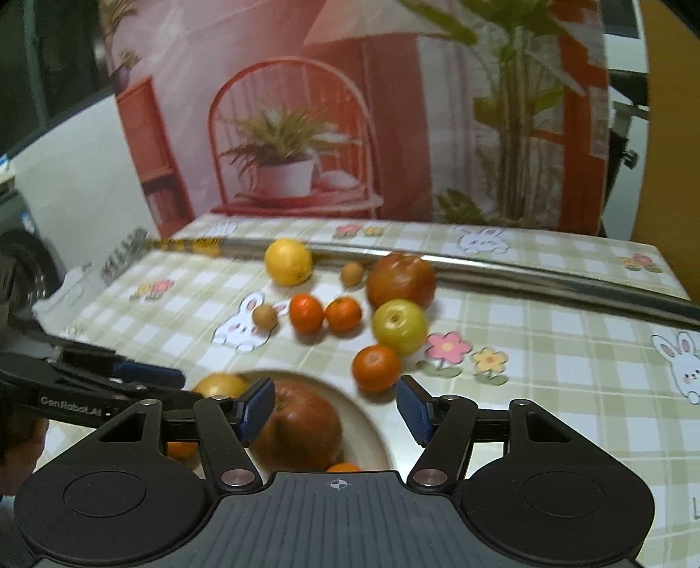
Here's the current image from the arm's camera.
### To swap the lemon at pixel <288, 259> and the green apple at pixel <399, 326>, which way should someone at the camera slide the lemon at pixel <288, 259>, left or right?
right

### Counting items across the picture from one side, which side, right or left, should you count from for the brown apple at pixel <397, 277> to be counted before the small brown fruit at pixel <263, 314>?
right

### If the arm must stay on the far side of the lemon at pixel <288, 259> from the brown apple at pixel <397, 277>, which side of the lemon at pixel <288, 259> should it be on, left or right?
left

